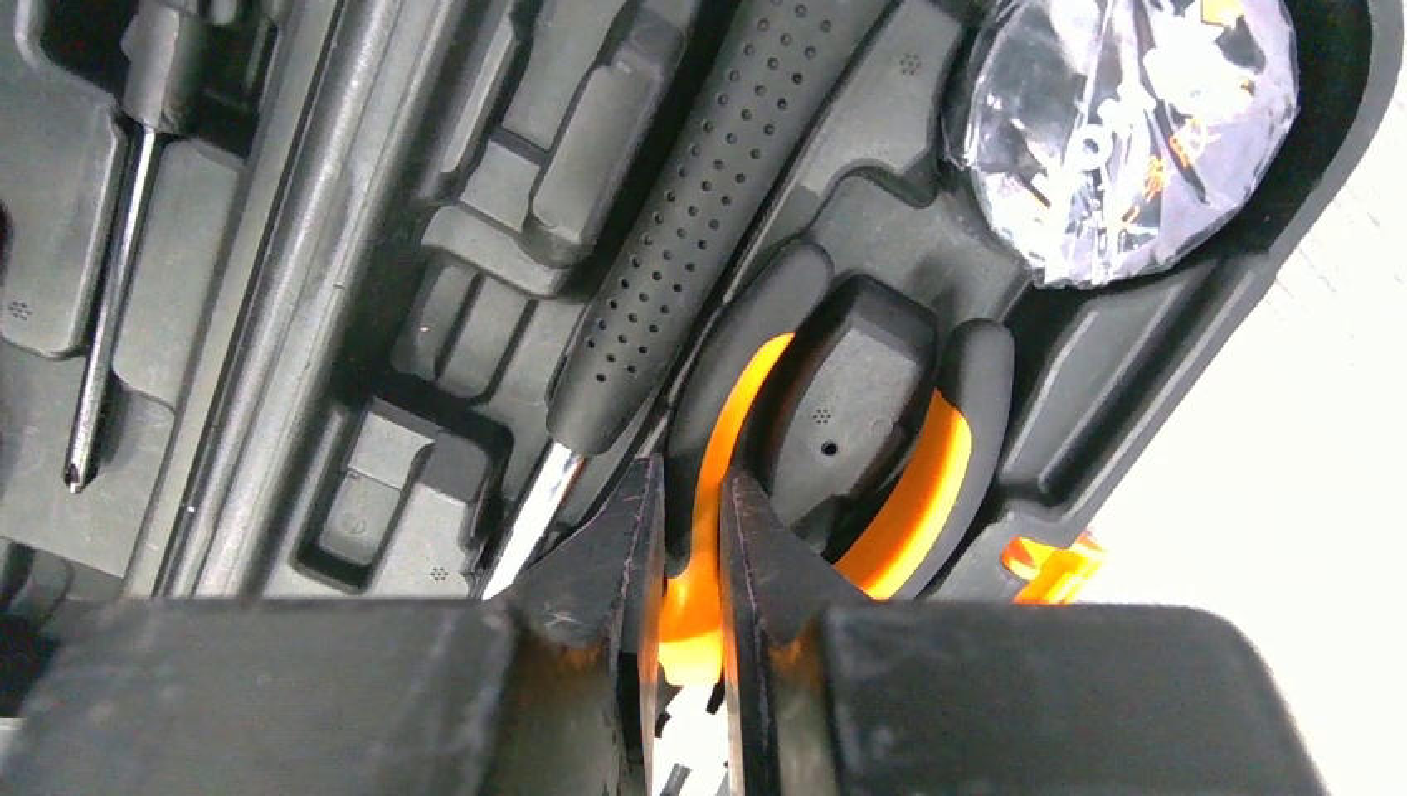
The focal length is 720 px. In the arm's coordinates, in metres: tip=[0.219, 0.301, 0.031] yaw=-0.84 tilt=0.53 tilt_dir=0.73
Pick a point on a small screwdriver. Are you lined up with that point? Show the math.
Small screwdriver: pixel (168, 33)
Spot straight below the gripper: (692, 481)
Offset right in the image ≈ -0.081 m
Offset up in the image ≈ 0.082 m
Image right, in the arm's axes = (cos(yaw), sin(yaw)) = (cos(-0.84), sin(-0.84)) = (0.667, -0.745)
Image up, in the arm's axes = (-sin(yaw), cos(yaw)) = (0.745, 0.667)
Move = offset right × image right + offset up × image up = -0.081 × (0.667, -0.745) + 0.082 × (0.745, 0.667) = (0.007, 0.115) m
Target = tip + move = (0.219, 0.301) + (0.007, 0.115) = (0.226, 0.416) m
Length of the move = √(0.007² + 0.115²) = 0.115 m
Lined up (within 0.02 m)? 0.115 ≥ 0.02, so no
